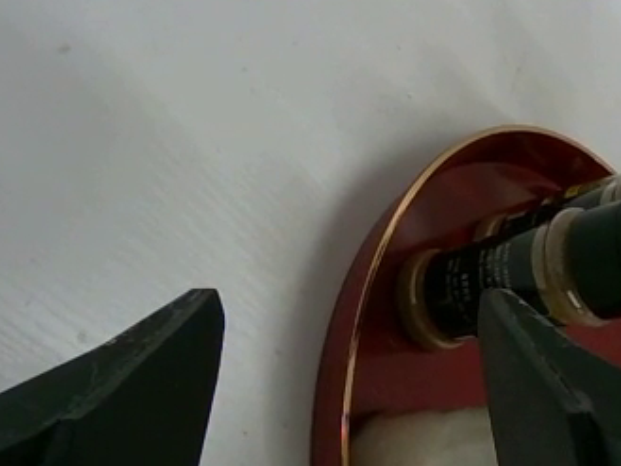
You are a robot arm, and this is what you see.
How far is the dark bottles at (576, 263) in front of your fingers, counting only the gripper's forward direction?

5.5cm

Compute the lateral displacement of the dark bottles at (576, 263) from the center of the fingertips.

Right 6.9cm

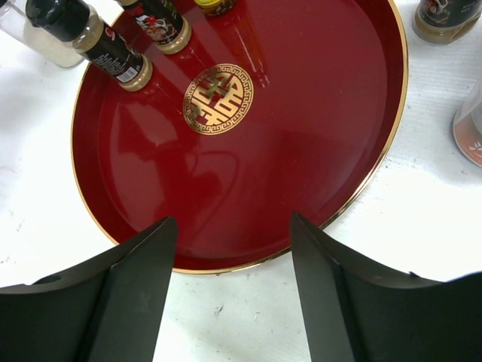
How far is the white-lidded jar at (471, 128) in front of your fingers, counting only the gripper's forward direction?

5.0cm

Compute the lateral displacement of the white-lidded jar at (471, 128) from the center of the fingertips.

Right 13.7cm

